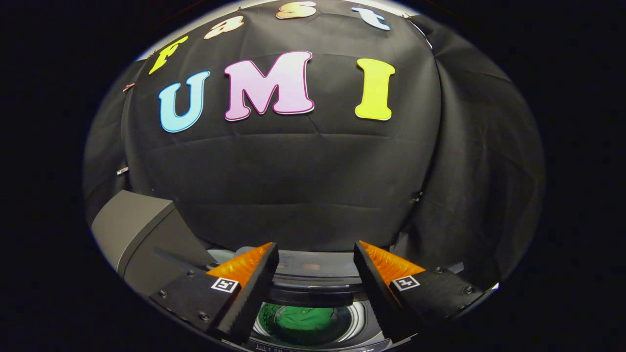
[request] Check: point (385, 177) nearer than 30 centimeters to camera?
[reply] no
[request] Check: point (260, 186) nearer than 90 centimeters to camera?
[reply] yes
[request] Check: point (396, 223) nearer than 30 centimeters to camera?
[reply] no
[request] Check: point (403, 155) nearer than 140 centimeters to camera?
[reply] yes
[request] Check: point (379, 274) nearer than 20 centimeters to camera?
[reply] yes
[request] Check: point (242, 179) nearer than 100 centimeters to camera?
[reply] yes
